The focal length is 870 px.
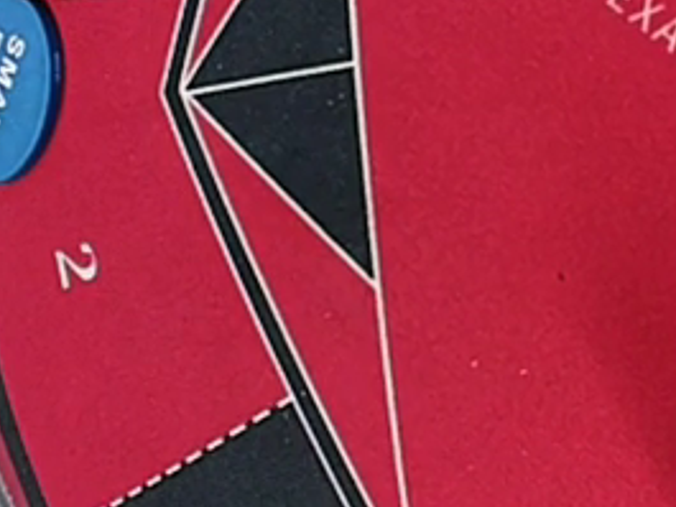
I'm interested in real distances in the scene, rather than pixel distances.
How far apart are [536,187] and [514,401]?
0.122 ft

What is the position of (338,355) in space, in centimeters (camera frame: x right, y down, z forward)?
(0.0, 1.9, 16.4)

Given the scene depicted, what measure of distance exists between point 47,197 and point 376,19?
0.096 meters

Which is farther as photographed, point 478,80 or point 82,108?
point 82,108

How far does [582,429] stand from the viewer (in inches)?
5.52

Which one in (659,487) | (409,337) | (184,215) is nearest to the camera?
(659,487)

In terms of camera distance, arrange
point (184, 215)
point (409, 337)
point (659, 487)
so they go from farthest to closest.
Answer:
point (184, 215)
point (409, 337)
point (659, 487)

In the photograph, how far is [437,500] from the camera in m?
0.156

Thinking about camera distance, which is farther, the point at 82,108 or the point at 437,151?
the point at 82,108

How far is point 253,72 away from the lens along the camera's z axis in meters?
0.168

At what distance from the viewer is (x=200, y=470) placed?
0.185 metres

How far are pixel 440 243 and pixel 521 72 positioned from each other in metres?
0.033

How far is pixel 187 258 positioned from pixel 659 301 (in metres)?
0.096

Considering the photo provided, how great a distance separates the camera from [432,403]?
15.5 cm

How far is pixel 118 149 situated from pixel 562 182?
0.328 feet

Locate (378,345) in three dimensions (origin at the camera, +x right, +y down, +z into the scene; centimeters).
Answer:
(0.7, 1.7, 15.9)

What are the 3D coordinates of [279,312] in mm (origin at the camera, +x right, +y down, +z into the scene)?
(-12, 11, 170)

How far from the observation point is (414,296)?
0.154 meters

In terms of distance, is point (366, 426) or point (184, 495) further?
point (184, 495)

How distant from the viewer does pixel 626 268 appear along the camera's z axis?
0.440ft

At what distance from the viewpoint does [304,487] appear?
0.171 meters

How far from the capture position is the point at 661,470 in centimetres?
13.4
